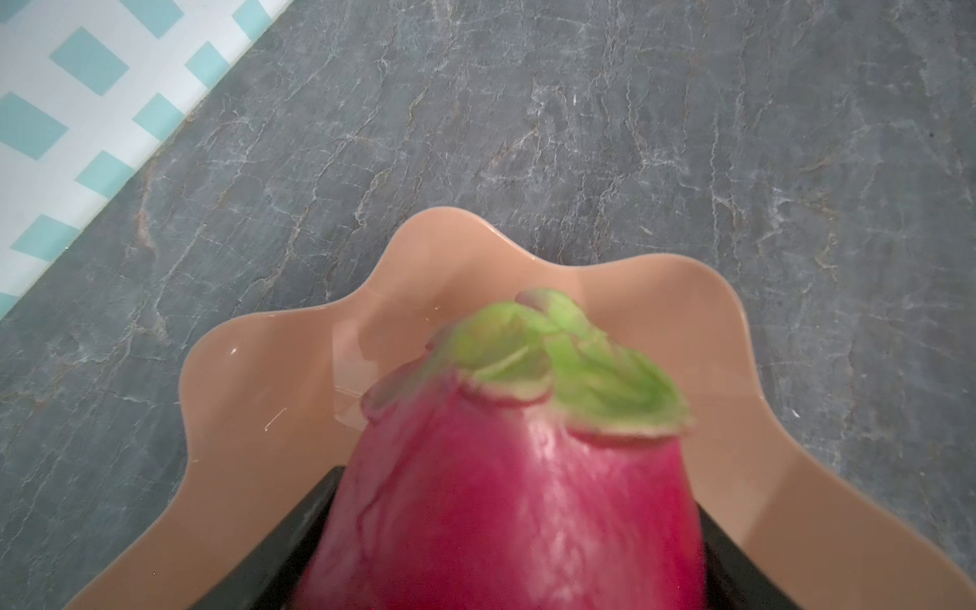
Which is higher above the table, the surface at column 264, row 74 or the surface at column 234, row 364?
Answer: The surface at column 234, row 364
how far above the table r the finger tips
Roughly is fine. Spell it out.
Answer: Seventy-four millimetres
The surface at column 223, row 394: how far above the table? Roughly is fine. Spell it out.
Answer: Fifty-nine millimetres
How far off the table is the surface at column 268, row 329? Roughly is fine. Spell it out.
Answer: Sixty-two millimetres
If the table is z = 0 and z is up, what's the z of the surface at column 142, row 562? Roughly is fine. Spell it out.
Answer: Fifty-seven millimetres
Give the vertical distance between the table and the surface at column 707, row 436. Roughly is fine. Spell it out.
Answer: Thirty-six millimetres
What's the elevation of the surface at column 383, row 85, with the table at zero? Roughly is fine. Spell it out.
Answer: Zero millimetres
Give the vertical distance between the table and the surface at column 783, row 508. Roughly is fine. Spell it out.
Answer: Forty-six millimetres
